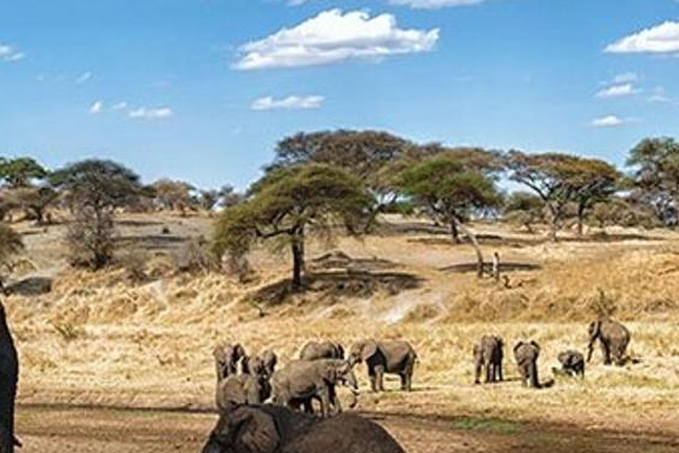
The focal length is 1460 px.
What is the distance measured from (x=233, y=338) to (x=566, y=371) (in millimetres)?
17705

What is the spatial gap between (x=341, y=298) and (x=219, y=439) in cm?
4519

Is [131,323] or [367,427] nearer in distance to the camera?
[367,427]

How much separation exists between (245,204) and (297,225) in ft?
8.43

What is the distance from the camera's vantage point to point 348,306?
5905cm

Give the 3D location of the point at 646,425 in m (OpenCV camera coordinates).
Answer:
(6.08, 3.96, 29.57)

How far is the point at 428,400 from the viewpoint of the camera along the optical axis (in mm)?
34993

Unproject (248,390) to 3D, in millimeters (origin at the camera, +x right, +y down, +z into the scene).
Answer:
(-1858, 3345, 29686)

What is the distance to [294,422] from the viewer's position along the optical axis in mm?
15281

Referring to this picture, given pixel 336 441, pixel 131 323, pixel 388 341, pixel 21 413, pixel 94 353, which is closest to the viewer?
pixel 336 441

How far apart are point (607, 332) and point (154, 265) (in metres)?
32.3

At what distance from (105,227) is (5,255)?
237 inches

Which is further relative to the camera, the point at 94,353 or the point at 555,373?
the point at 94,353

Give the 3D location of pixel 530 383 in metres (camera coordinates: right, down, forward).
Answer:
(4.75, 3.91, 36.85)

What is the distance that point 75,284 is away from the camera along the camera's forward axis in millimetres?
68229

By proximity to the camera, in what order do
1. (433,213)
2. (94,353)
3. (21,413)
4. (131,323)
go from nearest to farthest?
(21,413), (94,353), (131,323), (433,213)

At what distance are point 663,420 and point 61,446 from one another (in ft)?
40.0

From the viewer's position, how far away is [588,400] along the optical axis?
33182 millimetres

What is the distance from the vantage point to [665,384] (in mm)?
35508

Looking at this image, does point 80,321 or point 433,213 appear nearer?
point 80,321

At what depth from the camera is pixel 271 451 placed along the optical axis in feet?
48.8

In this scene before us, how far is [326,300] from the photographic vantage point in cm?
6058

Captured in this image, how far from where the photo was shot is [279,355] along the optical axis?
48820mm
